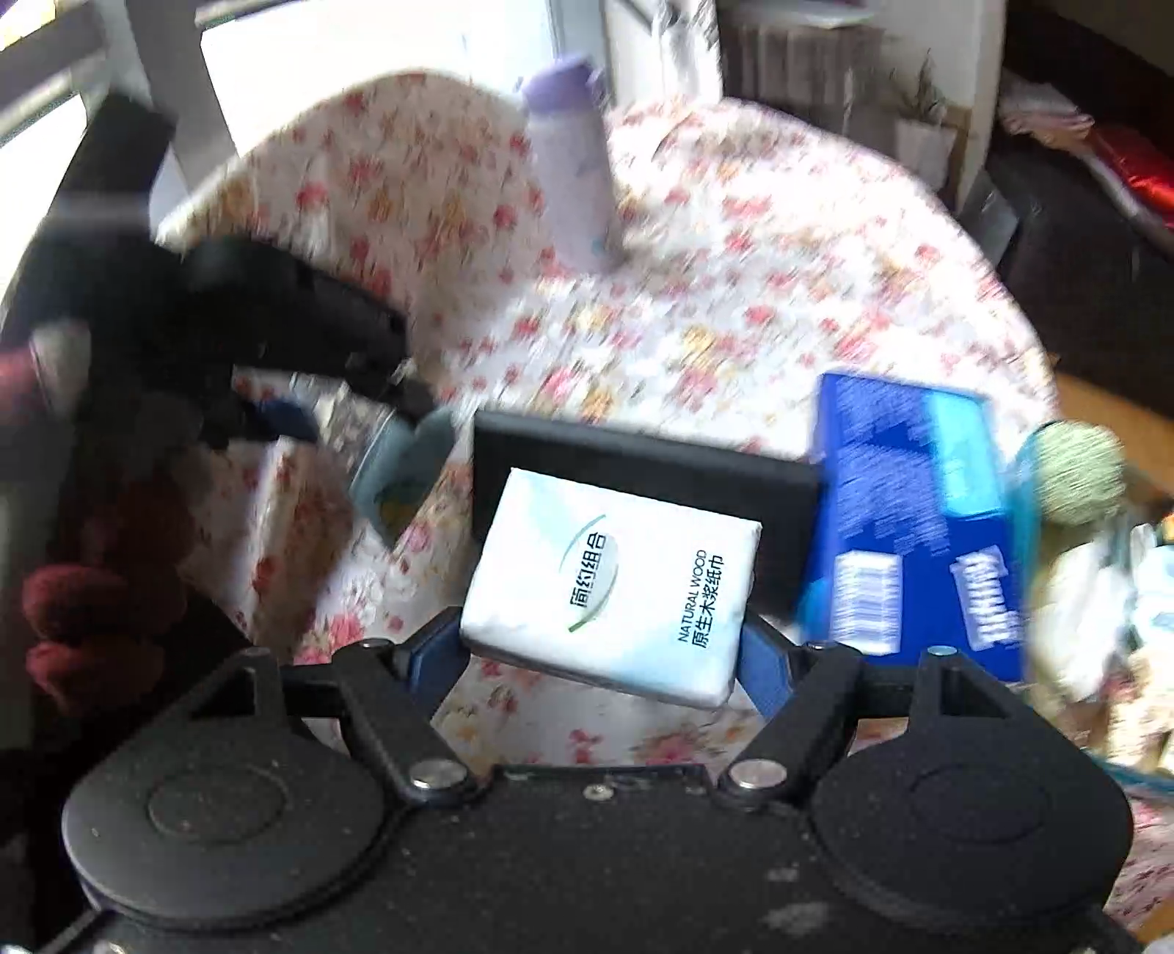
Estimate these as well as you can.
Q: If the white tissue pack located at (593, 584) rolls and bumps the blue Tempo pack located at (910, 568), does the blue Tempo pack located at (910, 568) get pushed right or left as the camera sees it?
A. right B. left
A: A.
Q: Counting items across the picture from one side, which side, left or right, should you count from for the blue Tempo pack located at (910, 568) to be counted before the white tissue pack located at (593, 584)?
A. left B. right
A: B.
Q: Adding atmospheric haze in post, where far objects fade toward gray, which of the blue Tempo pack located at (910, 568) or the white tissue pack located at (593, 584) would keep more of its original color?
A. the white tissue pack B. the blue Tempo pack
A: A.
